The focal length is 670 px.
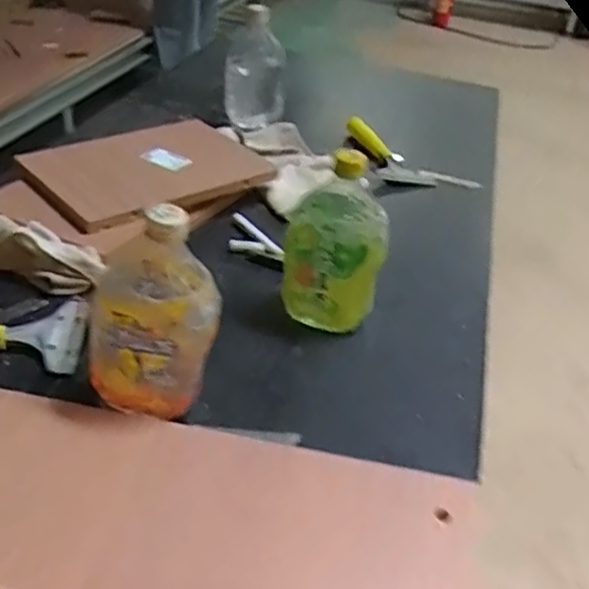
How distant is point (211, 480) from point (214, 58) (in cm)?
100.5

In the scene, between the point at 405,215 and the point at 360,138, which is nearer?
the point at 405,215

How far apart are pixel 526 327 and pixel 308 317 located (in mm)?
1440

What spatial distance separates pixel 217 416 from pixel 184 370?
3.11 inches

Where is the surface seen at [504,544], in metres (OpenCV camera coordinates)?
(0.424, 0.507, 1.360)

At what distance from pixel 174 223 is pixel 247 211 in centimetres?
43.4

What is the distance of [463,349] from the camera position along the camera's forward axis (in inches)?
29.18

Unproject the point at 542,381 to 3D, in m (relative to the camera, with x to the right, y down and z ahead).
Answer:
(0.676, 0.237, 1.829)

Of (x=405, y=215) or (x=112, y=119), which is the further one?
(x=112, y=119)

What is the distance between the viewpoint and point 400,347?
72.0 cm

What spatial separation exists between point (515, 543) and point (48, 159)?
1.144m

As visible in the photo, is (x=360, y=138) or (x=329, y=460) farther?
(x=360, y=138)

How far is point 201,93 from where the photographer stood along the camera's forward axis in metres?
1.363

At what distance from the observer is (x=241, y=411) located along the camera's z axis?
0.625 metres

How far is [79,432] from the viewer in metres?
0.544

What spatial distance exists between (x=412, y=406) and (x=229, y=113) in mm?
723

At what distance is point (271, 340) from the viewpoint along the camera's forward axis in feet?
2.362

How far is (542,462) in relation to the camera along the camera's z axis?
1.591 metres

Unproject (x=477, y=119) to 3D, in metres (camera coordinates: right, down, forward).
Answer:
(0.372, -0.355, 1.365)

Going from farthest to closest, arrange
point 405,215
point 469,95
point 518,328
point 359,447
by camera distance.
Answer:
point 518,328
point 469,95
point 405,215
point 359,447

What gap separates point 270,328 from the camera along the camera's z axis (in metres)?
0.734

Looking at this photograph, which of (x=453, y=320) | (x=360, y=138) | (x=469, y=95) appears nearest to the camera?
(x=453, y=320)

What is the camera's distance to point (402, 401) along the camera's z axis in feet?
2.158
